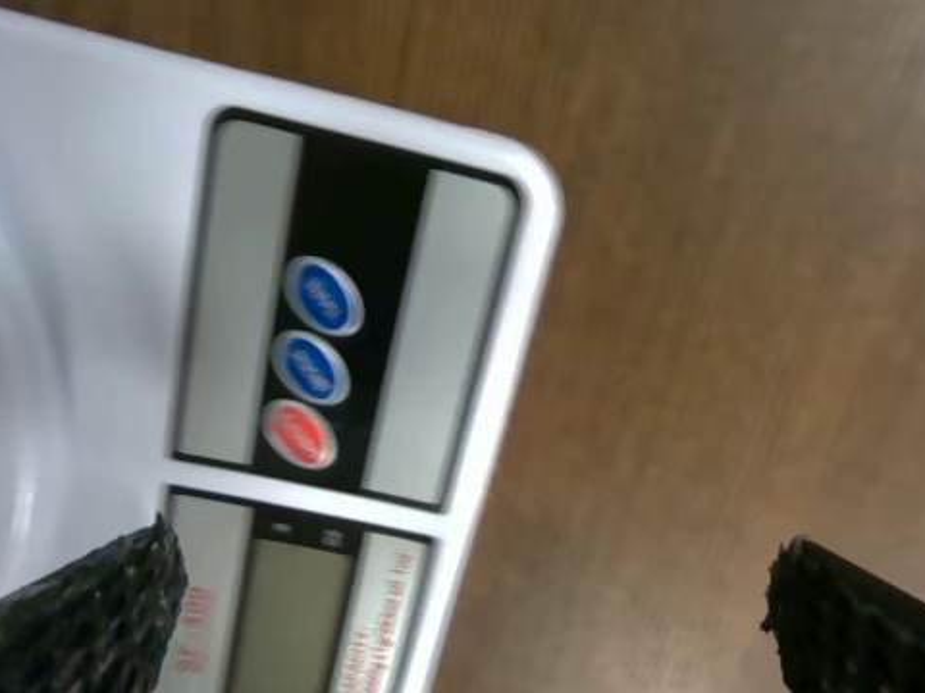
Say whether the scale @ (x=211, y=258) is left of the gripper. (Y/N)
Y
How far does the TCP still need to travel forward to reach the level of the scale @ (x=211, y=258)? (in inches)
Something like 1.5 inches.
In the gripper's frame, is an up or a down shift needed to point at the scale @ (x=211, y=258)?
It's up.
